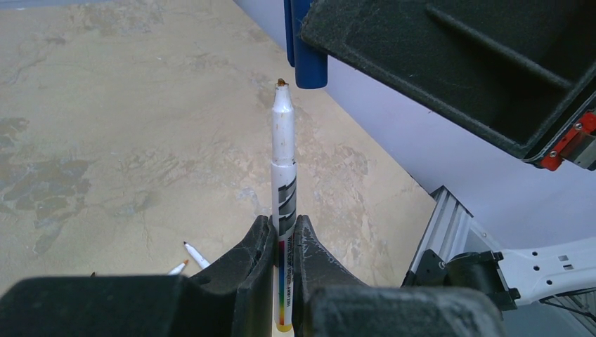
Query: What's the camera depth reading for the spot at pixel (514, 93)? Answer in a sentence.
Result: The distance between the lens and the spot at pixel (514, 93) is 3.8 inches.
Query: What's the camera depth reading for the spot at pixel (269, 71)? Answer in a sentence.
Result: The distance between the lens and the spot at pixel (269, 71) is 24.9 inches.
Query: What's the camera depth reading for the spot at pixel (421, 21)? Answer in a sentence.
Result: The distance between the lens and the spot at pixel (421, 21) is 3.5 inches.
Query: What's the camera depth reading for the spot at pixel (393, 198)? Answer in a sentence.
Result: The distance between the lens and the spot at pixel (393, 198) is 24.0 inches.
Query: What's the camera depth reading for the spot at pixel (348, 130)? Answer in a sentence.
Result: The distance between the lens and the spot at pixel (348, 130) is 26.0 inches.
